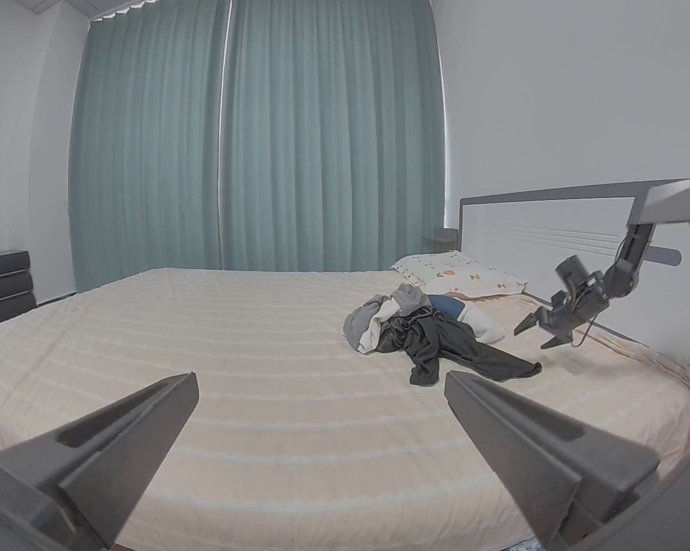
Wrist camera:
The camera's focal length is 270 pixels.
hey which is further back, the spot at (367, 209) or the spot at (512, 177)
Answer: the spot at (367, 209)
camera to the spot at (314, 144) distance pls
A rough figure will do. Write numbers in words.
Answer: one hundred eighty centimetres
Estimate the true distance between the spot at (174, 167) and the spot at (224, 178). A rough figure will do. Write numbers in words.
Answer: forty-five centimetres
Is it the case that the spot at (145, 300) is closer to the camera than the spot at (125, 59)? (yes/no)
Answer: yes
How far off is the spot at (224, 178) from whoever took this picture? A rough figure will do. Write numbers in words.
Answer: one hundred eighty-one centimetres
